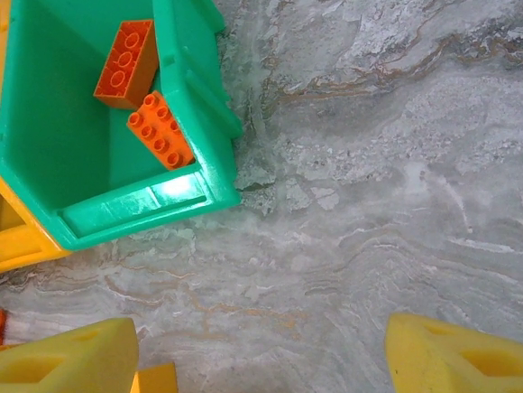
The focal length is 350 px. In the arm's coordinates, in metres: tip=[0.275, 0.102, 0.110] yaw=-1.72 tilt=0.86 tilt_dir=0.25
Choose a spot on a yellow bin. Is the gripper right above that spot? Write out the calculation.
Yellow bin: pixel (6, 238)
Spot straight below the gripper: (339, 324)
Error right in the picture ≈ -0.199 m
Error up in the picture ≈ 0.055 m
Picture right, in the arm's axes = (cos(yaw), sin(yaw)) = (cos(-1.72), sin(-1.72)) = (-0.149, -0.989)
Picture up, in the arm's axes = (-sin(yaw), cos(yaw)) = (0.989, -0.149)
Move = error right × picture right + error up × picture up = -0.199 × (-0.149, -0.989) + 0.055 × (0.989, -0.149) = (0.084, 0.189) m
New position = tip + move = (0.275, 0.102) + (0.084, 0.189) = (0.359, 0.291) m
Distance to move = √(0.084² + 0.189²) = 0.207 m
Lined up (within 0.02 m)? 0.207 ≥ 0.02, so no
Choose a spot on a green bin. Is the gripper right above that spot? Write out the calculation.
Green bin: pixel (68, 155)
Spot straight below the gripper: (339, 324)
Error right in the picture ≈ -0.155 m
Error up in the picture ≈ 0.106 m
Picture right, in the arm's axes = (cos(yaw), sin(yaw)) = (cos(-1.72), sin(-1.72)) = (-0.149, -0.989)
Picture up, in the arm's axes = (-sin(yaw), cos(yaw)) = (0.989, -0.149)
Move = error right × picture right + error up × picture up = -0.155 × (-0.149, -0.989) + 0.106 × (0.989, -0.149) = (0.128, 0.138) m
New position = tip + move = (0.275, 0.102) + (0.128, 0.138) = (0.403, 0.240) m
Distance to move = √(0.128² + 0.138²) = 0.188 m
Lined up (within 0.02 m)? 0.188 ≥ 0.02, so no
